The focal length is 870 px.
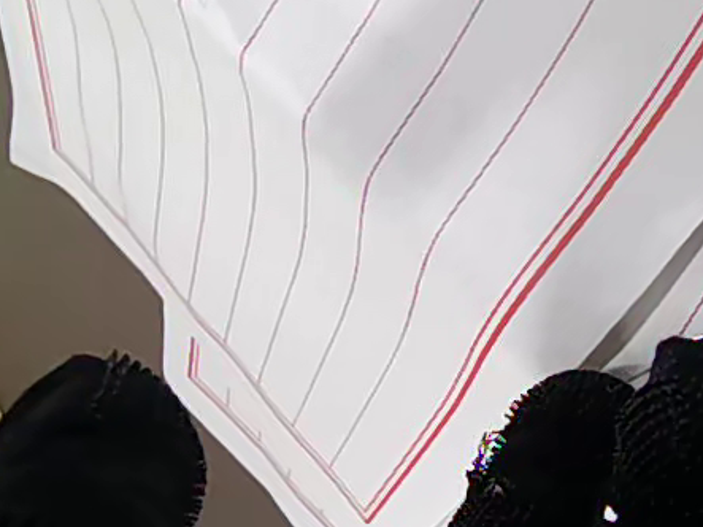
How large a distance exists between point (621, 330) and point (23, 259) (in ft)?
0.91

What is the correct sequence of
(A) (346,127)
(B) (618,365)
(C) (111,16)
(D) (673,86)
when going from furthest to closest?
(C) (111,16), (A) (346,127), (B) (618,365), (D) (673,86)

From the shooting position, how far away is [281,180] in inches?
7.91

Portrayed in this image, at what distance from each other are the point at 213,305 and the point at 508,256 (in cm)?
11.7

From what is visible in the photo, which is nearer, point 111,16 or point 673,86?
point 673,86

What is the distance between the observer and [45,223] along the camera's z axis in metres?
0.33

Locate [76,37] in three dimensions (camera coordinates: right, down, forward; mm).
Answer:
(-67, -56, 246)

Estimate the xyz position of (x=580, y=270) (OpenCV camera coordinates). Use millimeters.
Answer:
(40, 1, 147)

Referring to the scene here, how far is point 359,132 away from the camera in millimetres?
175

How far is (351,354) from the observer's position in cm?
21.0

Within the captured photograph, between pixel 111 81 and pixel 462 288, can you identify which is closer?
pixel 462 288

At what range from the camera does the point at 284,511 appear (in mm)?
271

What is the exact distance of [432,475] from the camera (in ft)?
0.67

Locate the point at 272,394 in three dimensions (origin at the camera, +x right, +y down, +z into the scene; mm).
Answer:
(-21, 37, 249)

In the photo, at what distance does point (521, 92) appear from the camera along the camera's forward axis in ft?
0.47

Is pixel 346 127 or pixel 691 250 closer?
pixel 691 250

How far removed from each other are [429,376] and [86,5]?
12.4 centimetres

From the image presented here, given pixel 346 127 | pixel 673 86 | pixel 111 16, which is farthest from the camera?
pixel 111 16

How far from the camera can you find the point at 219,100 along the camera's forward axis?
0.673ft

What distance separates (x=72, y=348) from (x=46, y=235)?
0.166ft

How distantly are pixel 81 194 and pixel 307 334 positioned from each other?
0.10 meters

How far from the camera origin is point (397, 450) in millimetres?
212
